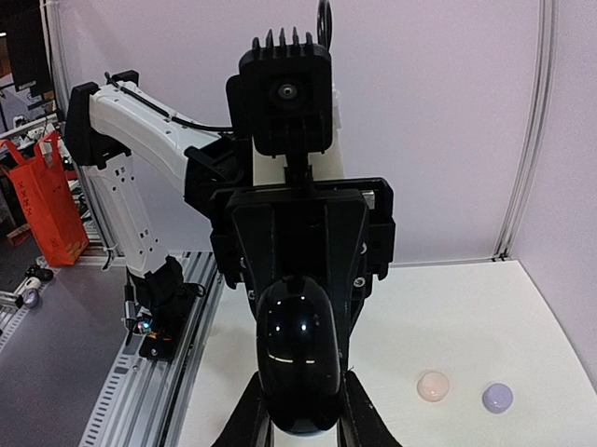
The end effector points straight at the peach case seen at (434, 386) after shifting 0.206 m to the right and 0.314 m down.
From where the picture was taken, the peach case is about 0.414 m away.
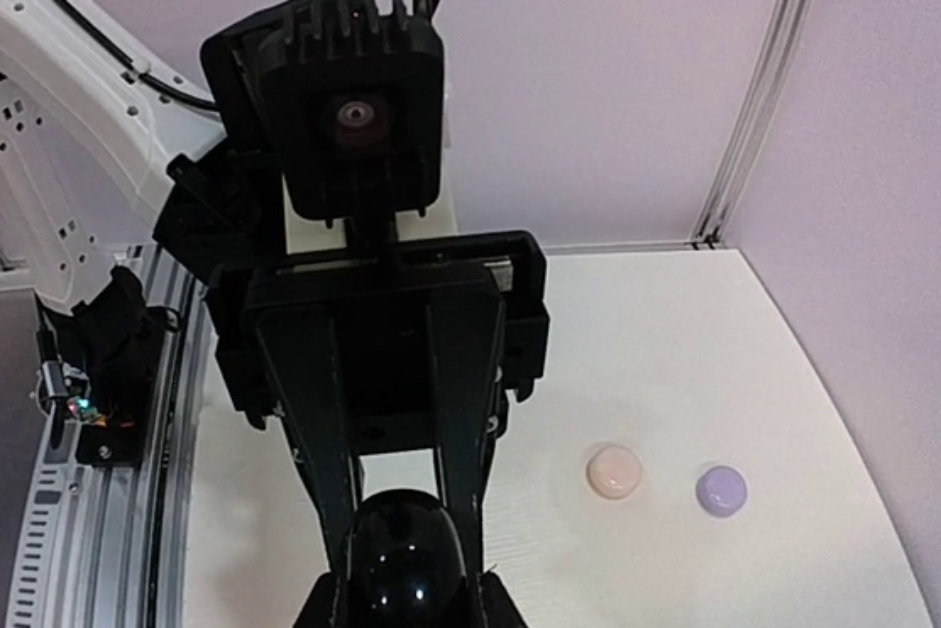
From where the picture was taken, the peach round case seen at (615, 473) is about 0.482 m away.
